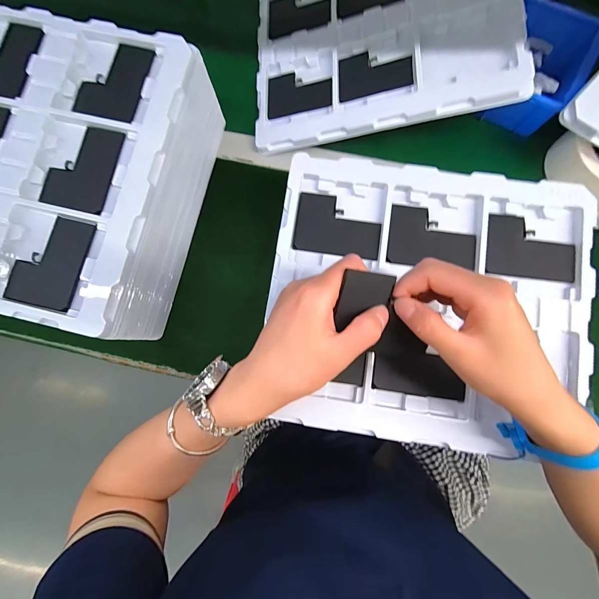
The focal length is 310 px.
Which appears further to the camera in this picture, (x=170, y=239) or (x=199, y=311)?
(x=199, y=311)

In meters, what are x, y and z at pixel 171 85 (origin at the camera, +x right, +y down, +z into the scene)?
(-0.132, -0.219, 0.316)

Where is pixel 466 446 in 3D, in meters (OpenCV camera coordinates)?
(0.157, 0.139, 0.290)

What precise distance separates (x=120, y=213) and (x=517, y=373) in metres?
0.35

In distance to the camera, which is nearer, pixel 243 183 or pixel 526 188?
pixel 526 188

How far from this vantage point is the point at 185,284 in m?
0.41

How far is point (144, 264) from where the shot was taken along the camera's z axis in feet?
1.06

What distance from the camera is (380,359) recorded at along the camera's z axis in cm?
31.4

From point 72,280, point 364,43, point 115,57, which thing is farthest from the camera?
point 364,43

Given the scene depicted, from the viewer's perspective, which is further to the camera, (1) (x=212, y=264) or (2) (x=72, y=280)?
(1) (x=212, y=264)

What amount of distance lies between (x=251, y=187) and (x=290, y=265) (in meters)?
0.17

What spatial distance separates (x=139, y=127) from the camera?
1.028ft

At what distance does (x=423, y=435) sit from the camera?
29.5cm

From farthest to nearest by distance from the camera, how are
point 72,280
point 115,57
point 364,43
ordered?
point 364,43 > point 115,57 > point 72,280

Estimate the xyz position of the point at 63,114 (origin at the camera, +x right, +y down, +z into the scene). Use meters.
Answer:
(-0.244, -0.191, 0.318)

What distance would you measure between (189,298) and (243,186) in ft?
0.56

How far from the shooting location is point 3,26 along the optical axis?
339mm

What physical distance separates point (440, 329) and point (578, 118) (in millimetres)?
333

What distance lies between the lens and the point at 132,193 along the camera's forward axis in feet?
1.00

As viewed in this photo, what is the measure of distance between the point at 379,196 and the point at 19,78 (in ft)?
1.32

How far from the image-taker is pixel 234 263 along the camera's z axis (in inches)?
16.80

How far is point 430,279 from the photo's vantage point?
0.706ft

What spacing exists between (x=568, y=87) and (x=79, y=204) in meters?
0.58
